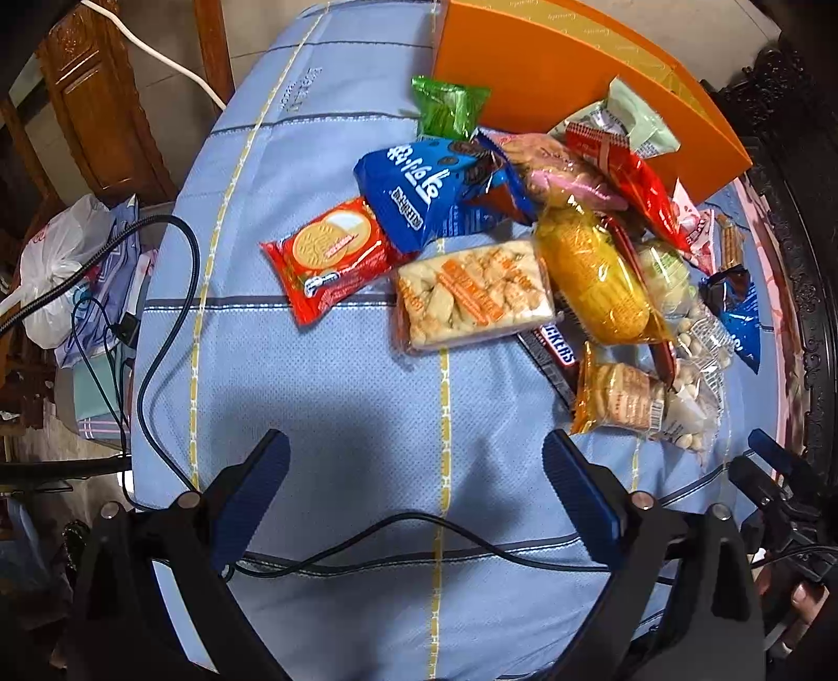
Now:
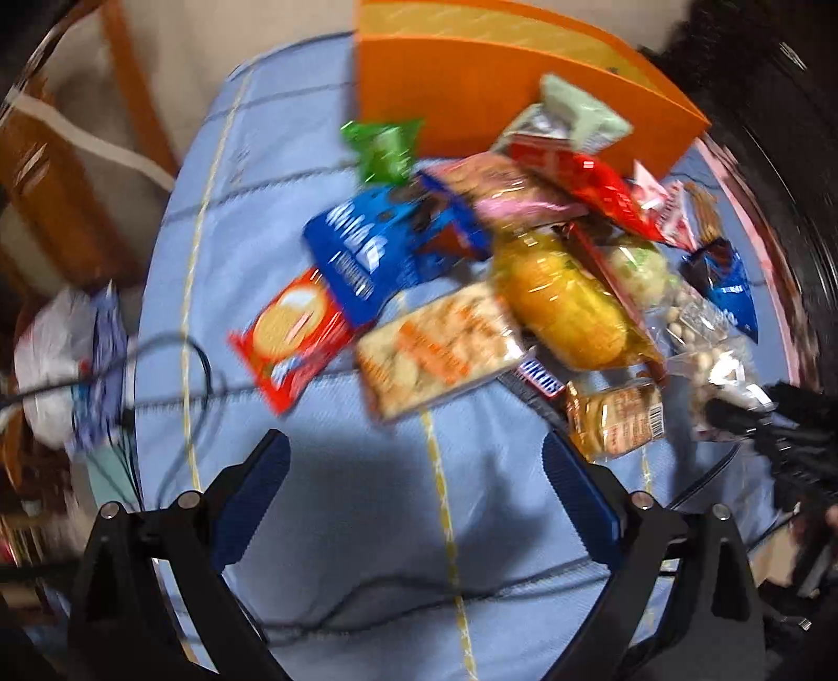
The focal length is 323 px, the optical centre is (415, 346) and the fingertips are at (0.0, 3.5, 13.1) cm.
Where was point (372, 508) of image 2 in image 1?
[374, 441]
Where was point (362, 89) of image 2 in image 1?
[438, 48]
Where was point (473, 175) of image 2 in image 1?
[528, 150]
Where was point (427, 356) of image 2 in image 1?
[464, 295]
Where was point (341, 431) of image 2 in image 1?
[360, 356]
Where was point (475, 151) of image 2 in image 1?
[530, 131]
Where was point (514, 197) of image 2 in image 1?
[564, 176]
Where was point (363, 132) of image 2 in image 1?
[431, 87]
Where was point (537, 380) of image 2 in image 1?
[556, 346]
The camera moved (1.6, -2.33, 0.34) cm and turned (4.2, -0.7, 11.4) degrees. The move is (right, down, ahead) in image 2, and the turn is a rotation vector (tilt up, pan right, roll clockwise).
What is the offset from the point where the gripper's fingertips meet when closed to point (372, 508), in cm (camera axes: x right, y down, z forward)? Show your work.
Same point in image 1: (374, 441)
Lens distortion: too large to triangulate
Depth ~ 16.6 cm
Right of the camera ~ -2.5 cm
Down from the camera ~ 9.2 cm
From the fingertips = (right, down, depth) - fingertips = (-2.5, 9.2, 16.6) - (0.0, 3.5, 13.1) = (-2.5, 5.7, 3.5) cm
Between the fingers? no
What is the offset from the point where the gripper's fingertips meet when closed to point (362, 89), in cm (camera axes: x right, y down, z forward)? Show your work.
Same point in image 1: (438, 48)
Lens distortion: too large to triangulate
Depth ~ 16.2 cm
Right of the camera ~ -3.6 cm
Down from the camera ~ -17.0 cm
From the fingertips = (right, down, depth) - fingertips = (-3.6, -17.0, 16.2) - (0.0, 3.5, 13.1) = (-3.6, -20.5, 3.1) cm
Between the fingers? no
